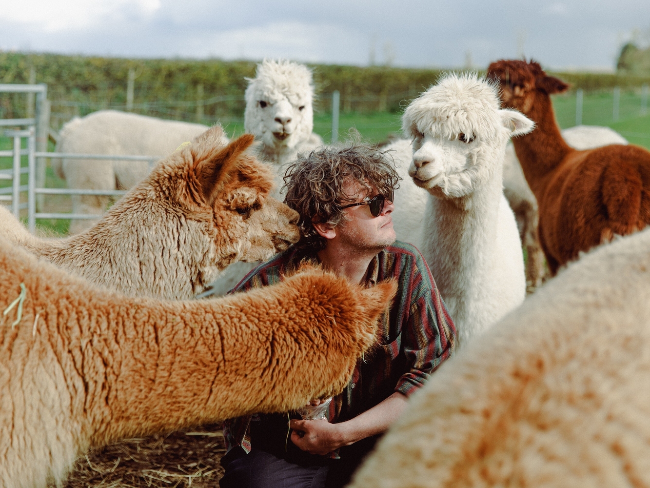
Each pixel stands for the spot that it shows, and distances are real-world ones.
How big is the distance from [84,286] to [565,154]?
4784 mm

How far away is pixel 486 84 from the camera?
10.6ft

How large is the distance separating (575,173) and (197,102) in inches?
492

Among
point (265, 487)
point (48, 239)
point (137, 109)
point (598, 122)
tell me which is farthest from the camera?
point (598, 122)

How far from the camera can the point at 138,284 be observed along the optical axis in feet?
7.34

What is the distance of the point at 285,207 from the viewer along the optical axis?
7.83 feet

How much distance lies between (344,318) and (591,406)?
0.64 m

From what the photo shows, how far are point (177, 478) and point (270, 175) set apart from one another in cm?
169

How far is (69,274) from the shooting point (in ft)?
5.44

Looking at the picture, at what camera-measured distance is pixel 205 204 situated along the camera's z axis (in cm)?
223

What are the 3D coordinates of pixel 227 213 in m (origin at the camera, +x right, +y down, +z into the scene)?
(-0.35, -0.11, 2.27)

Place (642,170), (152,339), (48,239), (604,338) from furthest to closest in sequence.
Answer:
(642,170) > (48,239) > (152,339) > (604,338)

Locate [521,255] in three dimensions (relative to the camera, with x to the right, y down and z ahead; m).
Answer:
(1.22, 0.07, 3.84)

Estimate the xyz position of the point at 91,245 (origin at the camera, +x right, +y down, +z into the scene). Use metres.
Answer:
(-0.85, 0.00, 2.28)

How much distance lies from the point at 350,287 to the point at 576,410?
67 cm

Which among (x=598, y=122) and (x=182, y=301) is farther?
(x=598, y=122)

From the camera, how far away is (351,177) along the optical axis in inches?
91.5

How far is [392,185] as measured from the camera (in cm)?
244

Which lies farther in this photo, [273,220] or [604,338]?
[273,220]

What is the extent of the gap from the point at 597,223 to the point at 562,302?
379cm

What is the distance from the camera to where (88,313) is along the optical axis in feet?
4.89

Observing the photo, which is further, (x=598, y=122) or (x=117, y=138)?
(x=598, y=122)

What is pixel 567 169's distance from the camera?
5065 millimetres
